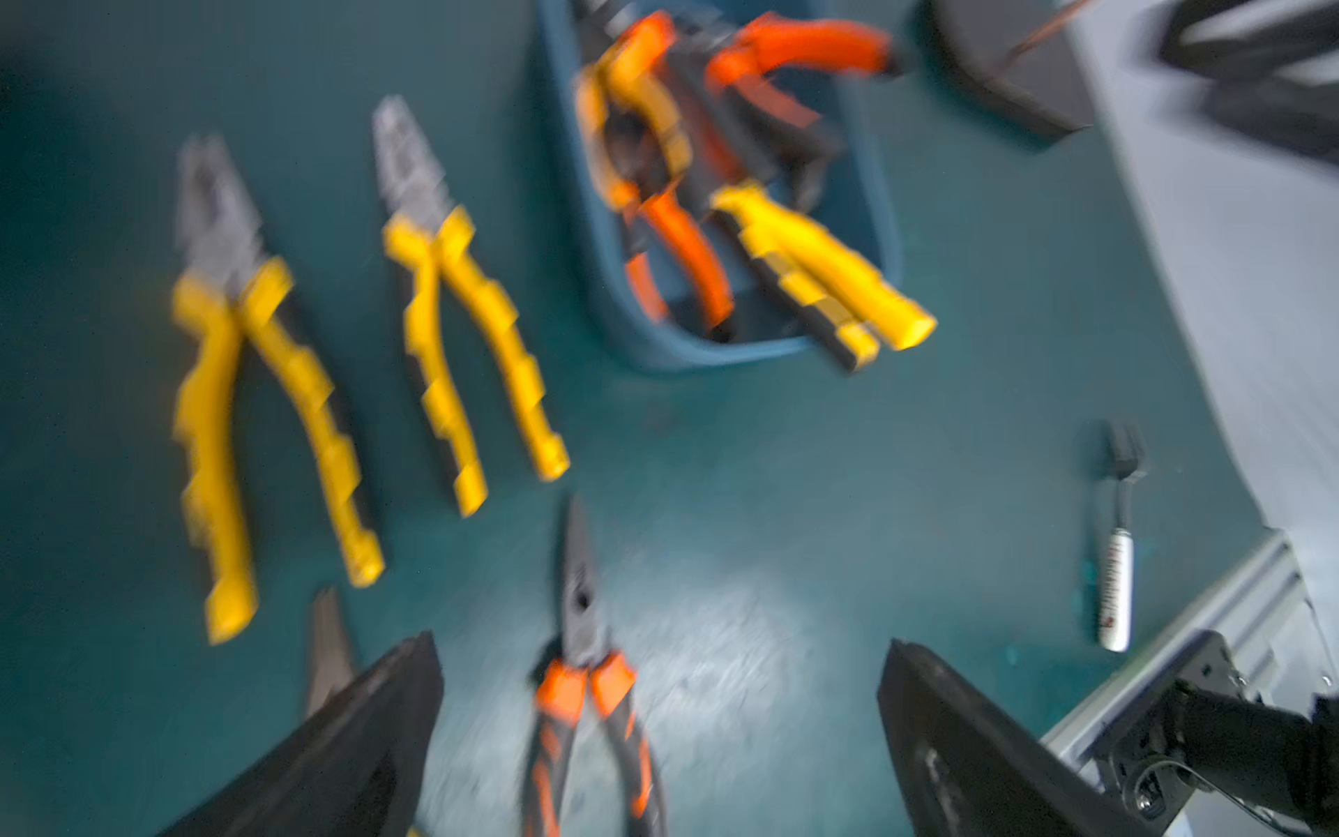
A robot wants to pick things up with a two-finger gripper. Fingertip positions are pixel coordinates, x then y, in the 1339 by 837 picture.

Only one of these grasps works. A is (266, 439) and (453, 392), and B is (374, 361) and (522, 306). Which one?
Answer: B

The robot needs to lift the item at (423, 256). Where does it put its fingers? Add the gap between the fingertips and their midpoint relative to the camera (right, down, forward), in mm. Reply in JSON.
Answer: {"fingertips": [[375, 326], [514, 285]], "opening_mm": 63, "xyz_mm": [-99, -43, 219]}

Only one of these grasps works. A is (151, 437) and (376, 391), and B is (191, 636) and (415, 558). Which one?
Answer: A

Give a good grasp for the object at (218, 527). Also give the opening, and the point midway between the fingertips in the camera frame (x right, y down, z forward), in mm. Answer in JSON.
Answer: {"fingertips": [[152, 391], [354, 357]], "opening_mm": 65, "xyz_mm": [-160, -12, 187]}

